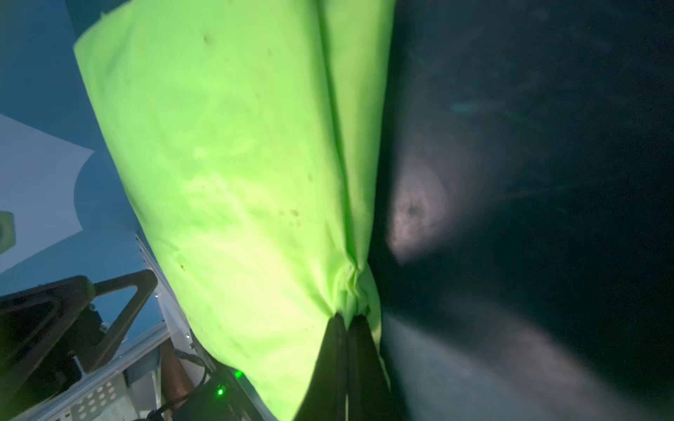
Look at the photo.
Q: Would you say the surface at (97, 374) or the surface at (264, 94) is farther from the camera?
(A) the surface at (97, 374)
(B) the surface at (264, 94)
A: (A)
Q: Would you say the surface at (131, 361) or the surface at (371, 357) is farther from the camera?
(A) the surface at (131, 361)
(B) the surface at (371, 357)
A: (A)
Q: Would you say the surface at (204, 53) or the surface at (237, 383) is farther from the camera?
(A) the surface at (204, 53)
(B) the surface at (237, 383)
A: (B)
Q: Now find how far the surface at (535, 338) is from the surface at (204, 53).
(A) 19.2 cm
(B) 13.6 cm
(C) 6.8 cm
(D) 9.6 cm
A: (B)
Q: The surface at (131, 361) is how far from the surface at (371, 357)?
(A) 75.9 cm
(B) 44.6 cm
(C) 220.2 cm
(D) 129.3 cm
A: (A)
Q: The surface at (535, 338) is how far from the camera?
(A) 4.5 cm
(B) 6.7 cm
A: (B)
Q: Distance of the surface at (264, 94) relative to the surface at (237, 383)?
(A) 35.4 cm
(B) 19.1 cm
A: (A)
